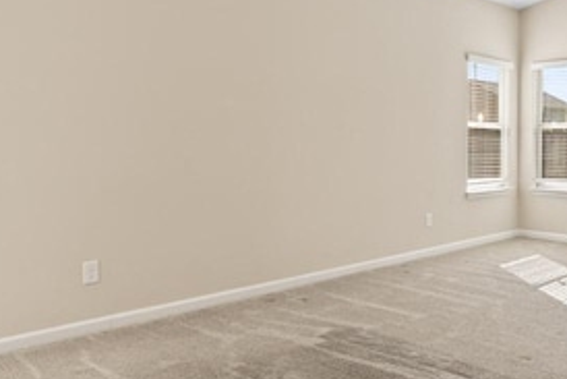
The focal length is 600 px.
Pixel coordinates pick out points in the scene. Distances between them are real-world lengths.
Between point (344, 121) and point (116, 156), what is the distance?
1894 mm

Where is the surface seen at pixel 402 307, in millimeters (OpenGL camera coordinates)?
(820, -791, -4024)

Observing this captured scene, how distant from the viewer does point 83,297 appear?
3741mm

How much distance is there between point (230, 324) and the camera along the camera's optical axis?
12.5 feet

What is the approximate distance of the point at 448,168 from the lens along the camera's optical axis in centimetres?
581

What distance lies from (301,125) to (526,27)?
11.4ft

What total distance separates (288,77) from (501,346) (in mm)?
2439

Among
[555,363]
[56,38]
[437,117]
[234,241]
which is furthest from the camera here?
[437,117]

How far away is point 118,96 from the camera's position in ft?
12.3

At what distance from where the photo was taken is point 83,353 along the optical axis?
3437mm

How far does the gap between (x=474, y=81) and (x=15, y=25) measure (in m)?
4.36

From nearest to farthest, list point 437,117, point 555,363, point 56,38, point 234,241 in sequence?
point 555,363, point 56,38, point 234,241, point 437,117

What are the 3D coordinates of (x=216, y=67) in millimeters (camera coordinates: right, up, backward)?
(-425, 829, -4124)

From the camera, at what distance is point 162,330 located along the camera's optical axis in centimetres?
376

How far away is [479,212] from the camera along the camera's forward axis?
6185 millimetres

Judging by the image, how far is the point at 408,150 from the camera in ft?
17.8

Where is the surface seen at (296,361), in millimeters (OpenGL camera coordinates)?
(91, -867, -3142)

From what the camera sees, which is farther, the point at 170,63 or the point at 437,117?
the point at 437,117

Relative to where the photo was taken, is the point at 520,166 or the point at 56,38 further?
the point at 520,166

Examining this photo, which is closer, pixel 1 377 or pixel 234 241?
pixel 1 377

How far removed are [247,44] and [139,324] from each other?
6.43 ft

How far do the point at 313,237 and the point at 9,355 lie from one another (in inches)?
84.8

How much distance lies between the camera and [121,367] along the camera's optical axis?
3.20 metres
